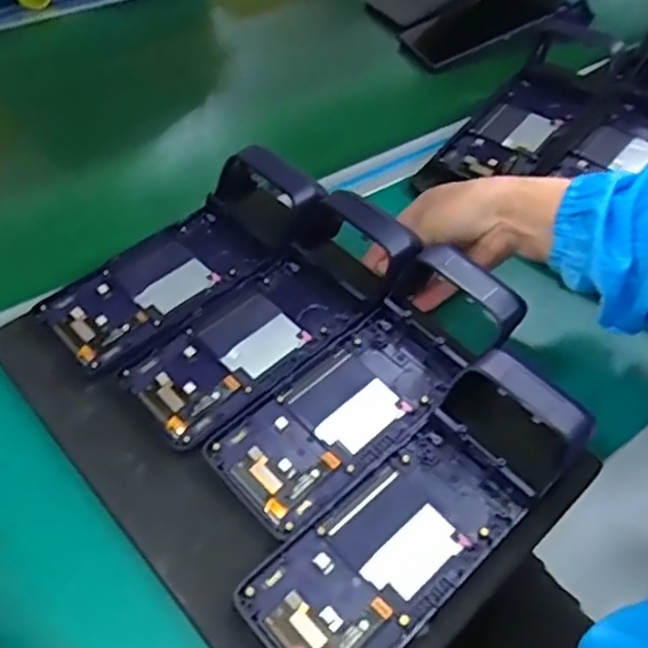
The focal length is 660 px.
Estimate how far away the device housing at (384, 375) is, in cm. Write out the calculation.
Edges: (241, 499), (493, 275)
True size ≈ 21.7 cm
Size in pixels = √((493 − 241)² + (499 − 275)²) = 337 px
Depth = focal length × true size / size in pixels = 660 × 21.7 / 337 = 42.5 cm
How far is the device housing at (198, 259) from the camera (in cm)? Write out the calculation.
Edges: (69, 350), (301, 171)
True size ≈ 21.1 cm
Size in pixels = √((301 − 69)² + (350 − 171)²) = 293 px
Depth = focal length × true size / size in pixels = 660 × 21.1 / 293 = 47.5 cm
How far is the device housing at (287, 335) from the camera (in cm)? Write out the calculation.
Edges: (157, 421), (392, 218)
True size ≈ 21.5 cm
Size in pixels = √((392 − 157)² + (421 − 218)²) = 311 px
Depth = focal length × true size / size in pixels = 660 × 21.5 / 311 = 45.6 cm
